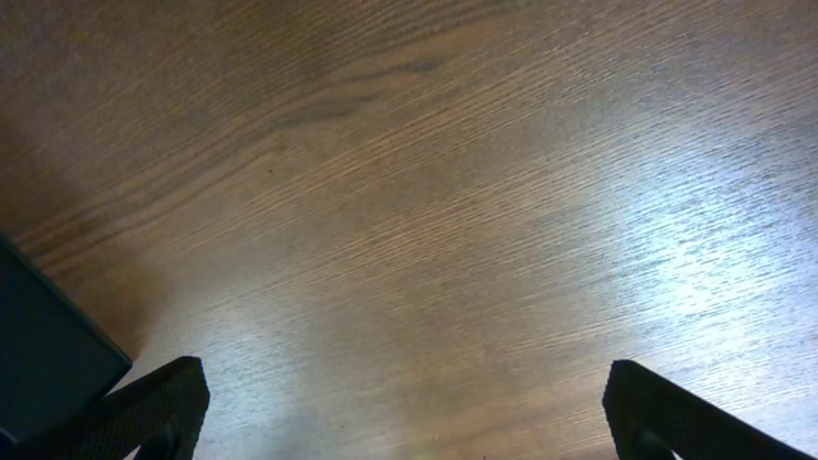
[request] Distance from the jaw tips to the container at [37, 352] along the approach axis?
1) 2.1 centimeters
2) 7.5 centimeters
3) 14.2 centimeters
4) 3.9 centimeters
[reply] 3
[request] How far left/right must the TCP travel to sit in line with the container at [37, 352]?
1) left by 24.7 centimeters
2) right by 24.7 centimeters
[reply] 1
